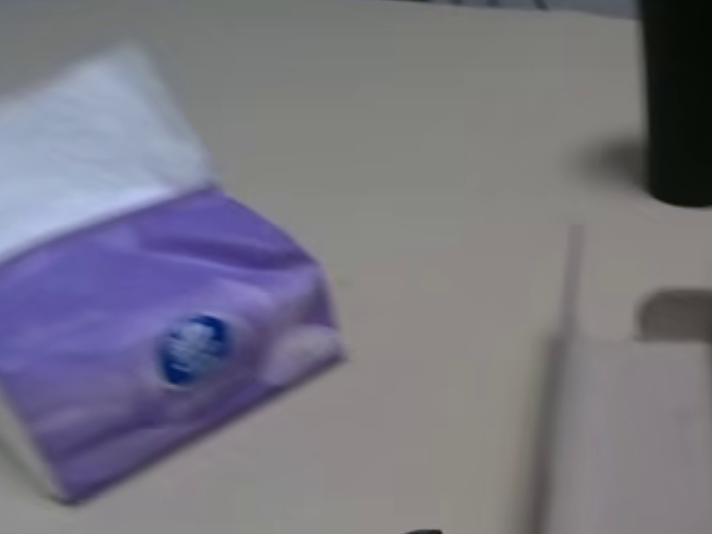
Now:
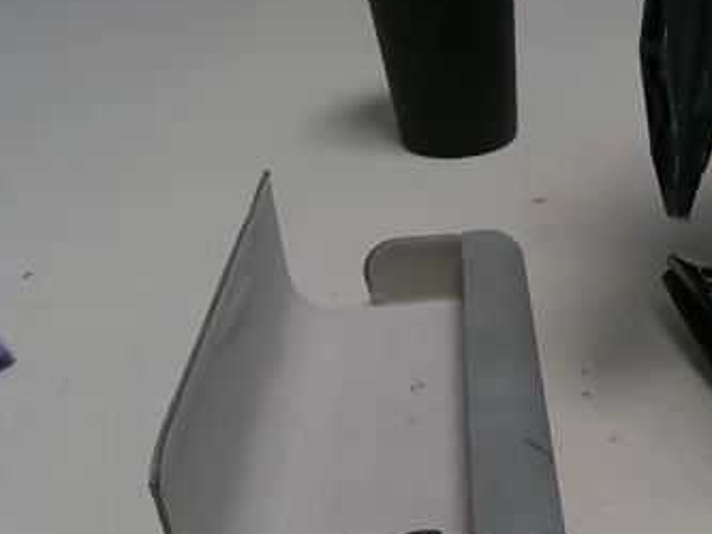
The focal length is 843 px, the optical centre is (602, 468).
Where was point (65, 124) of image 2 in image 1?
[353, 146]
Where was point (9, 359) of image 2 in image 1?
[343, 355]
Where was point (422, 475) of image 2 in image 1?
[696, 497]
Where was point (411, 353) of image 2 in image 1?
[676, 388]
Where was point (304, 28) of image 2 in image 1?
[547, 67]
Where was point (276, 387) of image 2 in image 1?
[569, 407]
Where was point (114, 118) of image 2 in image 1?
[393, 143]
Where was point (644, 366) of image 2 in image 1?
out of view
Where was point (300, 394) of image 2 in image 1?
[585, 414]
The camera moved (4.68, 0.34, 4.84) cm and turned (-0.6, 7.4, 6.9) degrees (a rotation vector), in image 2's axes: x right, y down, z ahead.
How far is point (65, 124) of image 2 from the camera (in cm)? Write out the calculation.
Match in image 1: (353, 146)
Lens distortion: too large to triangulate
Estimated depth: about 46.1 cm
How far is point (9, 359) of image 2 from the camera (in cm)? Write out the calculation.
Match in image 1: (343, 355)
Lens distortion: too large to triangulate
Estimated depth: about 29.1 cm
